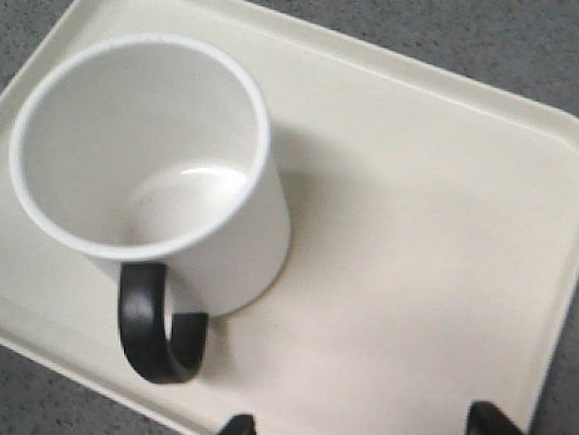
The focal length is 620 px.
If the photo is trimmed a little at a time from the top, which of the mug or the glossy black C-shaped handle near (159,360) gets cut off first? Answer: The mug
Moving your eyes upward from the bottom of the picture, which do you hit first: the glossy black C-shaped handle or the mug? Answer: The glossy black C-shaped handle
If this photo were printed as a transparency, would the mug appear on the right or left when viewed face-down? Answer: Right
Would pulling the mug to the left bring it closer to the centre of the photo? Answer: No
